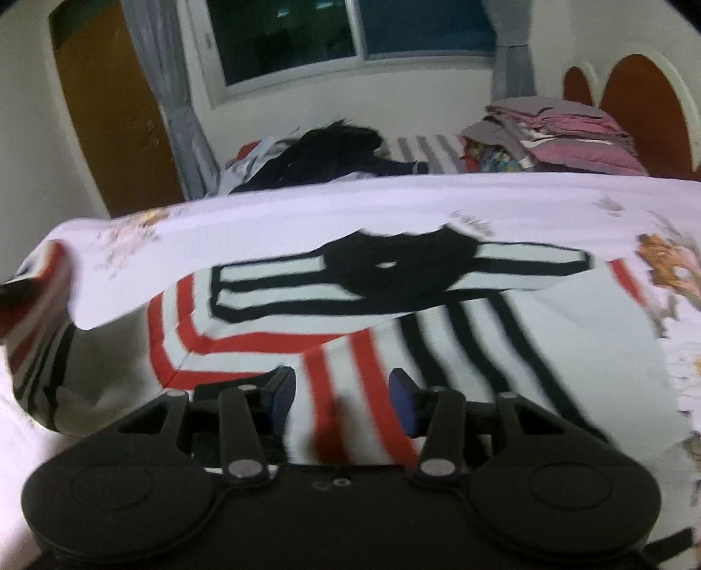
[INFO] farther of pixel column 557, row 101 and pixel column 372, row 92: pixel column 372, row 92
[INFO] distance from camera to pixel column 195, row 133 (inches): 62.2
[INFO] which farther pixel column 413, row 257 vs pixel column 333, row 413: pixel column 413, row 257
[INFO] depth reading for pixel column 198, row 275 (inches): 13.3
[INFO] pixel column 210, row 343 distance to camera (inches): 10.6
